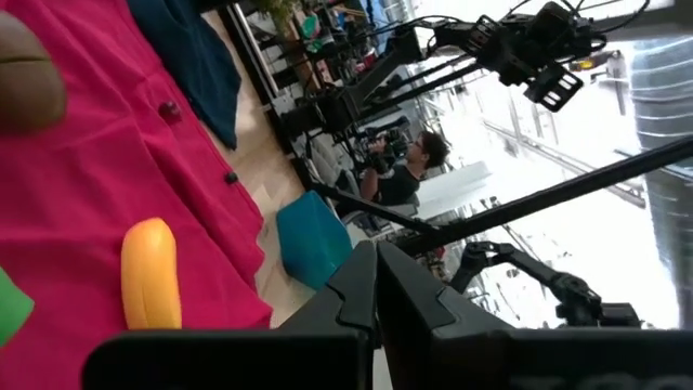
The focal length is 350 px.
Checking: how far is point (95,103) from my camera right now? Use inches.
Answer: 10.1 inches.
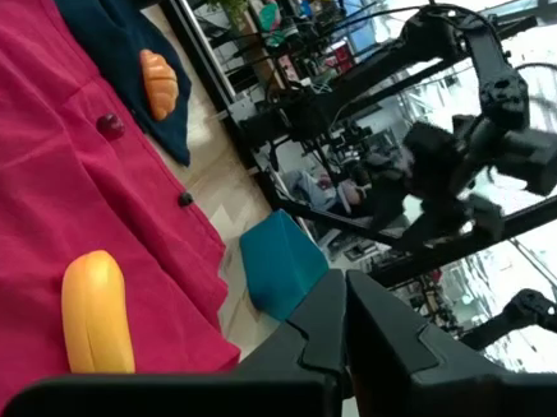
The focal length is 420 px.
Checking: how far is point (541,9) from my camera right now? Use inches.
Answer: 99.7 inches.
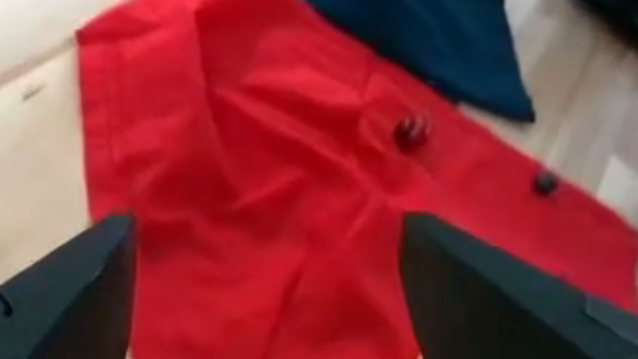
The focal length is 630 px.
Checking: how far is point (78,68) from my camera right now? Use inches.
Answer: 13.1 inches.
